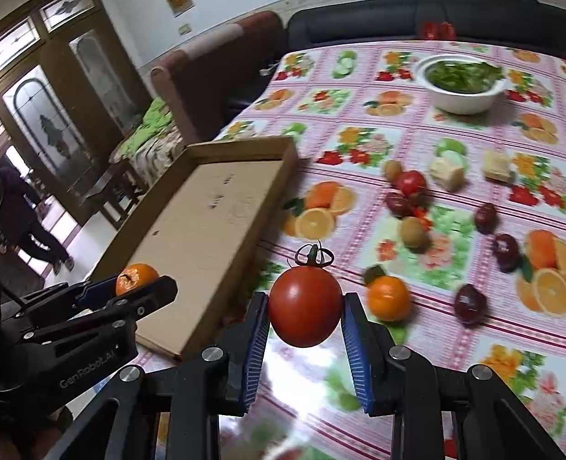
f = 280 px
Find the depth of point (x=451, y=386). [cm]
approximately 5.8 cm
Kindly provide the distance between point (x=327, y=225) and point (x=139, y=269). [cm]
approximately 18.5 cm
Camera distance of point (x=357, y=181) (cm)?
approximately 31.4 cm
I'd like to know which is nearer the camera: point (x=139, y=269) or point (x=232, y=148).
point (x=139, y=269)
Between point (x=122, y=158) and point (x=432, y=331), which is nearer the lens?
point (x=432, y=331)
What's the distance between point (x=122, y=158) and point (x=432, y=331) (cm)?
approximately 256.5 cm
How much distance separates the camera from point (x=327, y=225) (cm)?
approximately 28.7 cm
